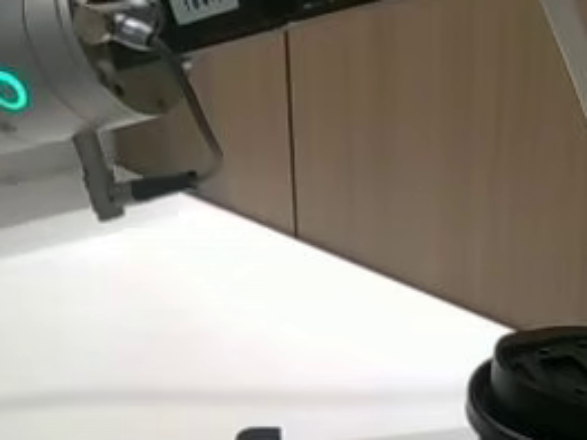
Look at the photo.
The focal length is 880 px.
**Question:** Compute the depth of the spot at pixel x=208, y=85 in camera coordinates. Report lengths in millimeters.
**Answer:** 891 mm

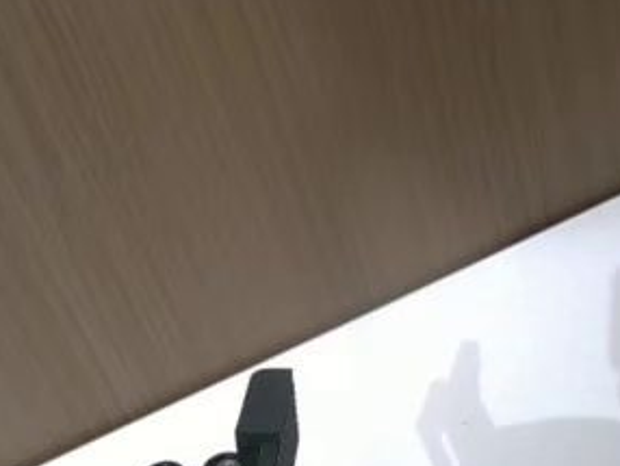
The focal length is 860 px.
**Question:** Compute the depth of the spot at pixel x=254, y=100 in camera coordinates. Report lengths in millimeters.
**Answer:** 362 mm

